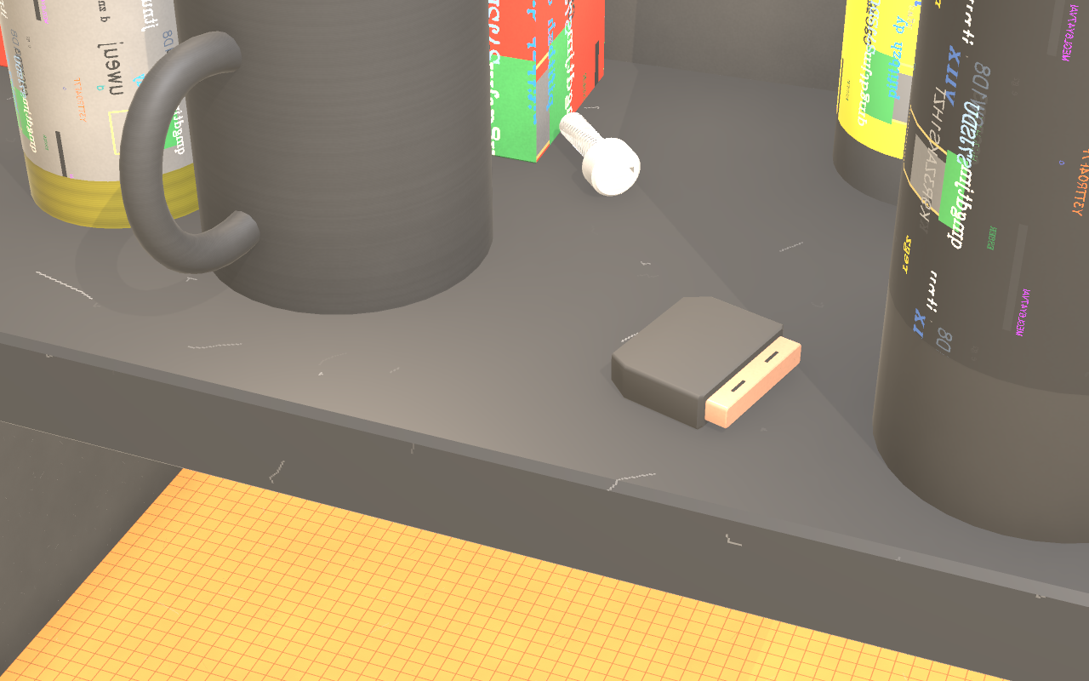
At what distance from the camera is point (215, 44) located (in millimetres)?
446

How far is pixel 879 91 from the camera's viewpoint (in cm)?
52.0

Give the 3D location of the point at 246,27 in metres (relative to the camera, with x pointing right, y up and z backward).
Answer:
(-0.070, 0.074, -0.448)

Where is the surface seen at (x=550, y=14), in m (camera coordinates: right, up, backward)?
(0.002, 0.092, -0.538)

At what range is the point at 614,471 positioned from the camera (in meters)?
0.436

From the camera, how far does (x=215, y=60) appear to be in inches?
17.56

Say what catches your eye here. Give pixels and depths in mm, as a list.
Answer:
- mug (322, 149): 462 mm
- bolt (601, 157): 530 mm

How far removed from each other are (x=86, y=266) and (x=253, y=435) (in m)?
0.079

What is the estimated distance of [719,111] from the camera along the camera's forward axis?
1.907ft

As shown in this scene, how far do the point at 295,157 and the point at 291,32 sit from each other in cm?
3.3

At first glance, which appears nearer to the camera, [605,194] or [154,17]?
[154,17]

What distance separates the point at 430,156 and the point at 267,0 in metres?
0.058

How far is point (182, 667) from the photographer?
55.65 inches

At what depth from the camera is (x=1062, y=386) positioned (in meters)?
0.392

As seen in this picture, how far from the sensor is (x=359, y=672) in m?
1.409

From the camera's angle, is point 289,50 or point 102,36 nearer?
point 289,50

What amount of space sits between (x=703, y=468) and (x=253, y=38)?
14.6cm
